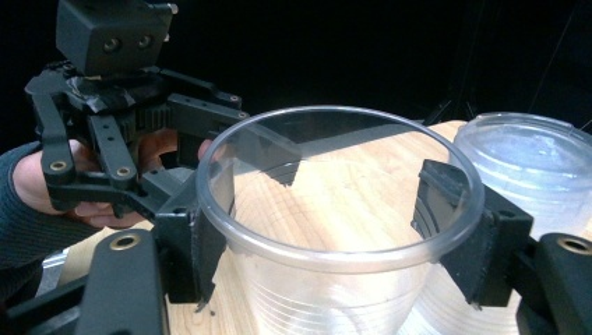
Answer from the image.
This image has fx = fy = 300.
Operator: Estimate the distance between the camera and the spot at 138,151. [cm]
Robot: 19.0 cm
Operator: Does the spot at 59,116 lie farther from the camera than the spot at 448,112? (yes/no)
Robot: no
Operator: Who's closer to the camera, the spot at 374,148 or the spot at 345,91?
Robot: the spot at 374,148
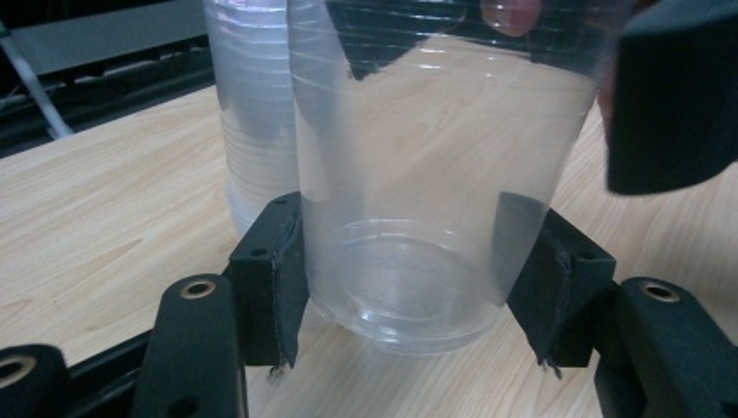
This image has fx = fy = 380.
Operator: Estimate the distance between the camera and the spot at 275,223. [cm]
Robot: 8.9 cm
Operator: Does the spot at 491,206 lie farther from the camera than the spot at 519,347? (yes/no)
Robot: no
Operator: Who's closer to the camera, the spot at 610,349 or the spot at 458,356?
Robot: the spot at 610,349
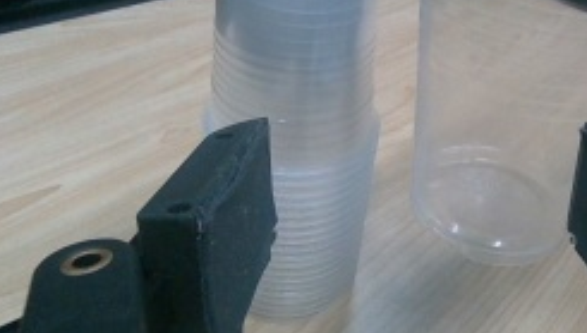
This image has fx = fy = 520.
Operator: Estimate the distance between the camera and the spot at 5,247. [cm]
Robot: 28.1 cm
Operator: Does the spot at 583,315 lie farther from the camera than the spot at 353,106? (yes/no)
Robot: yes
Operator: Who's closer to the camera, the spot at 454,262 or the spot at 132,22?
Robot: the spot at 454,262
